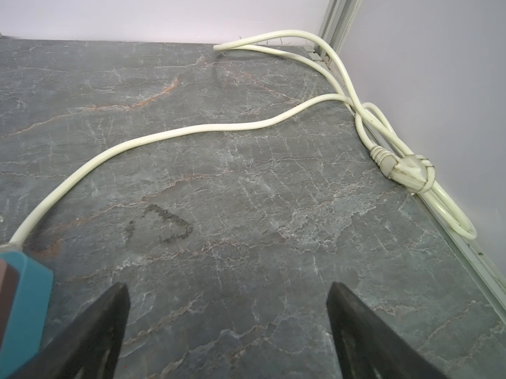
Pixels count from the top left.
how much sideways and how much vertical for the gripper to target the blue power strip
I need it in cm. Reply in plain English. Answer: Shift 10.3 centimeters to the left and 4.0 centimeters down.
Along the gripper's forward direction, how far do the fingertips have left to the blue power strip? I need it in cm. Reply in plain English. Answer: About 0.7 centimeters, forward only.
